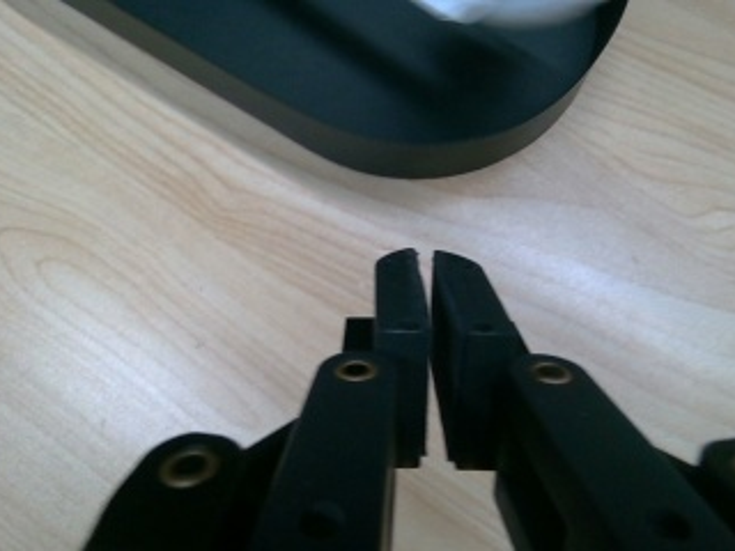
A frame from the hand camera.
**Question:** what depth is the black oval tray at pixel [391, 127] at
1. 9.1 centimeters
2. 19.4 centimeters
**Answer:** 2

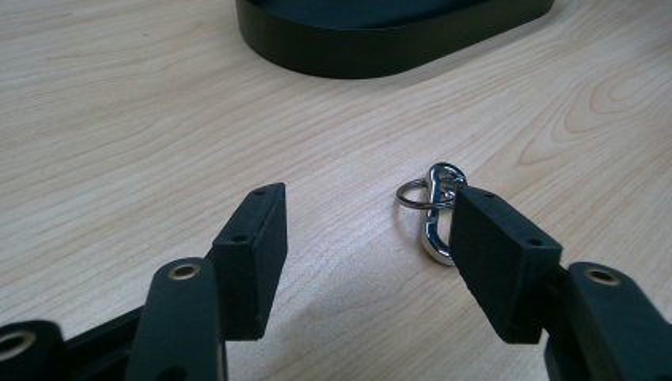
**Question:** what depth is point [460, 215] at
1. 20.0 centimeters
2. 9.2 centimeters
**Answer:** 2

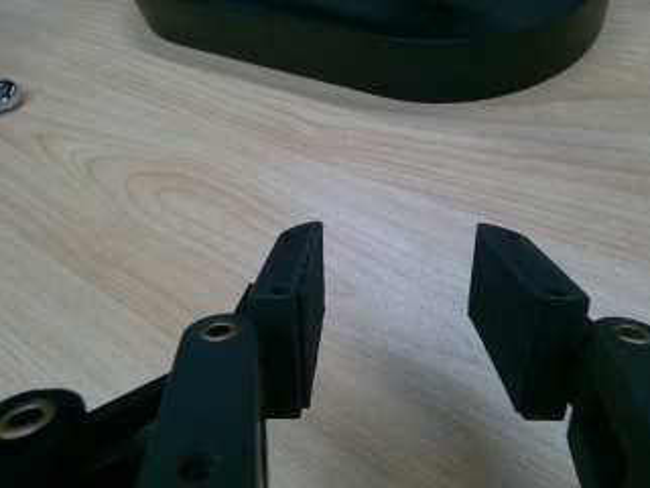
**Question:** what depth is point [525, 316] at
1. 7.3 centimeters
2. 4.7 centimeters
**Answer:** 1

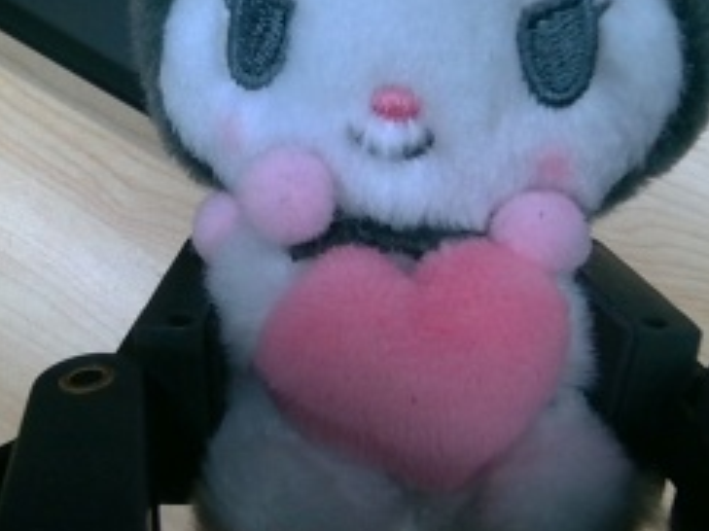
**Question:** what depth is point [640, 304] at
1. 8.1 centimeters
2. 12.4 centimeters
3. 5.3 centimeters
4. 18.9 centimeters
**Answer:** 1

